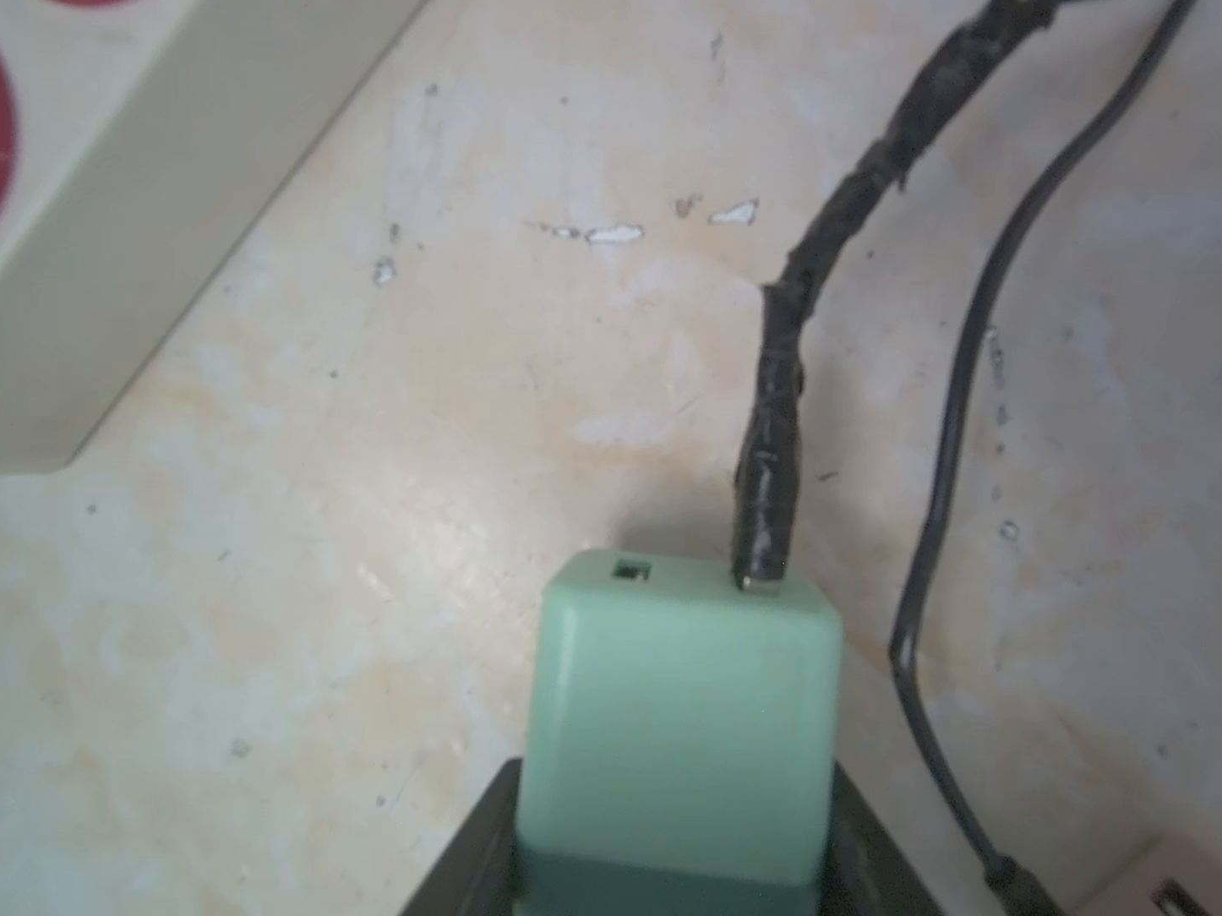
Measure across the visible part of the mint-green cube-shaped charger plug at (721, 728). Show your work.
Actual size ≈ 4.0 cm
Edges: (530, 710), (835, 739)
Size in the image = sqrt((835 - 530)^2 + (739 - 710)^2) = 306 px
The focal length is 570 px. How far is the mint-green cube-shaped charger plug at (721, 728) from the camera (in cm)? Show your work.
Depth = focal length * actual size / size in the image = 570 * 4.0 / 306 = 7.5 cm
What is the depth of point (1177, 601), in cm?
9.7
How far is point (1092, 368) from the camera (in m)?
0.096
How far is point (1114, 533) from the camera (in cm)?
9.7
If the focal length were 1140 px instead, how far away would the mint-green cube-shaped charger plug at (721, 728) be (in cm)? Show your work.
Depth = focal length * actual size / size in the image = 1140 * 4.0 / 306 = 14.9 cm
